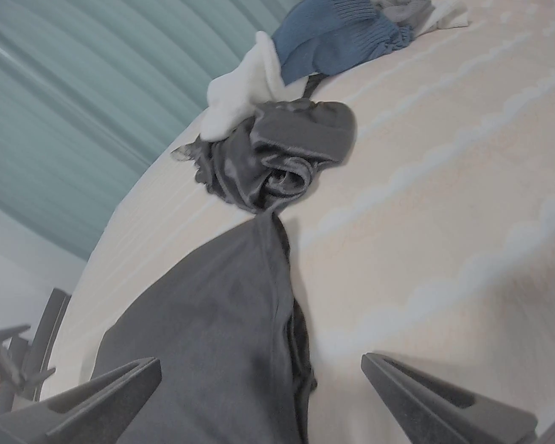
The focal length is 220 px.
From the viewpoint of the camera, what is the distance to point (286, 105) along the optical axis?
24.6 cm

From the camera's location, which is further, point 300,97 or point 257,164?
point 300,97

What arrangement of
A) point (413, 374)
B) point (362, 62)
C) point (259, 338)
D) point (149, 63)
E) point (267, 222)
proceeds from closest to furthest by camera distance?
point (413, 374) < point (259, 338) < point (267, 222) < point (362, 62) < point (149, 63)

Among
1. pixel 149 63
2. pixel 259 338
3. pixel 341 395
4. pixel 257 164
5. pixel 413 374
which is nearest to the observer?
pixel 413 374

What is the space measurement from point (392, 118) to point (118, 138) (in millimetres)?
1779

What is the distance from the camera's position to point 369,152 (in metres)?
0.172

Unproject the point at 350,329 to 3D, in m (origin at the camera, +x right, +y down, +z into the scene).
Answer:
(0.039, 0.054, 0.103)

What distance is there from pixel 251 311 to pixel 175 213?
11.84 inches

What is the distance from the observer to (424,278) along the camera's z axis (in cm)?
9.7

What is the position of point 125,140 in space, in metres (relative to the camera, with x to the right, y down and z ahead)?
(-1.087, -0.633, 1.355)

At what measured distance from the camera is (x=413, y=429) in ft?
0.149

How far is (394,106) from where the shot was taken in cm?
18.7

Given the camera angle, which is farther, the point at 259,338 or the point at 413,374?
the point at 259,338

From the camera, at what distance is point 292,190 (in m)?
0.180

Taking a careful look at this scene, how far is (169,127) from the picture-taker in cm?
138.9

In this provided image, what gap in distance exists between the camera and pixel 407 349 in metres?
0.082

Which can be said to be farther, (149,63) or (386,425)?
(149,63)

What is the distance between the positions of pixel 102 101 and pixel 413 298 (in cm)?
183.6

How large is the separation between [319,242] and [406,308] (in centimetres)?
7.0

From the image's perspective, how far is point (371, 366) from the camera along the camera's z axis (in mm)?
78

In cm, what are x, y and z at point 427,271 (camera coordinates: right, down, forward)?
(7.6, 2.2, 9.8)

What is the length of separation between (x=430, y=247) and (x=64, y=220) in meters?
2.647

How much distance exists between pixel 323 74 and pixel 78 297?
44.52 inches
